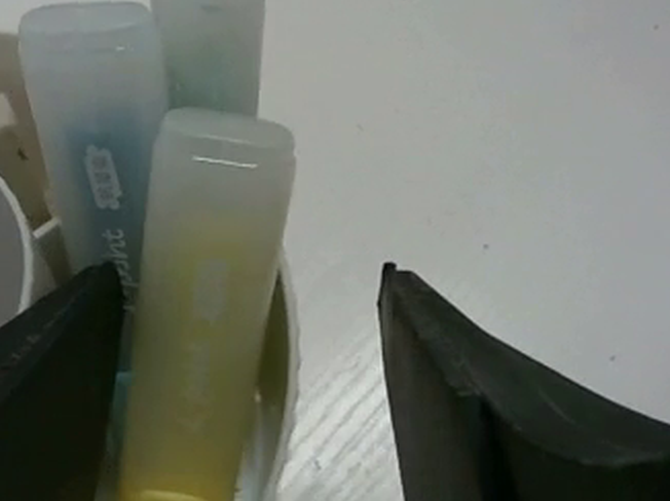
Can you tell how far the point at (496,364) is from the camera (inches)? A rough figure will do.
approximately 4in
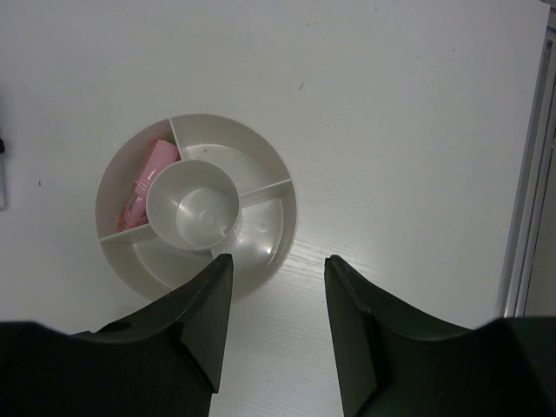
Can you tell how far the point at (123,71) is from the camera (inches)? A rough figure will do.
approximately 14in
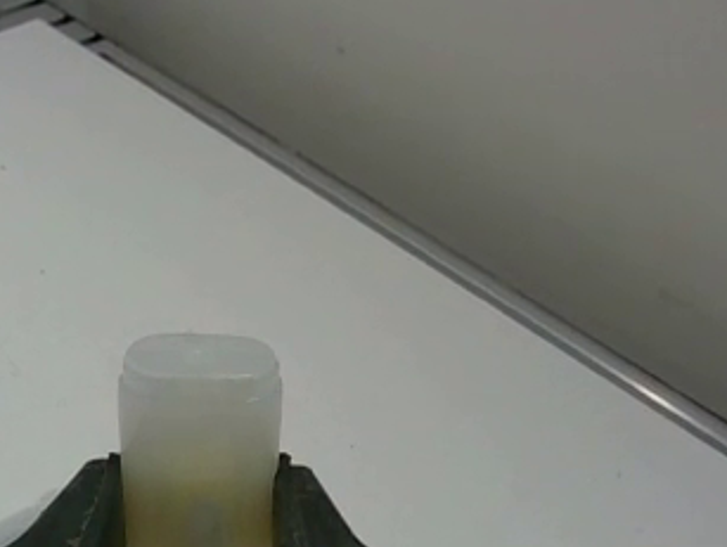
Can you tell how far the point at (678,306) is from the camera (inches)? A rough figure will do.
approximately 19in
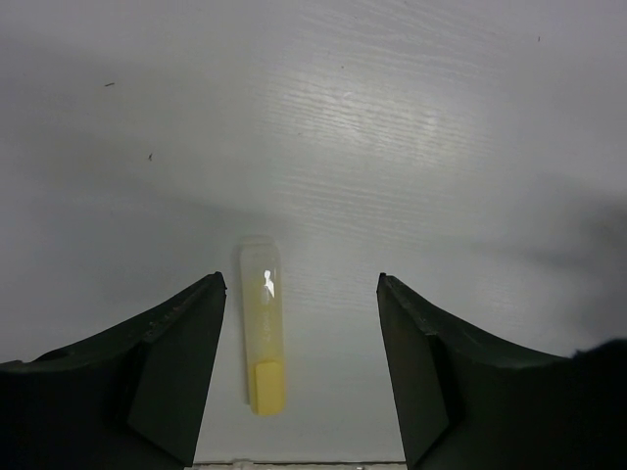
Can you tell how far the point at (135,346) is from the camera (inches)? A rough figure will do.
approximately 3in
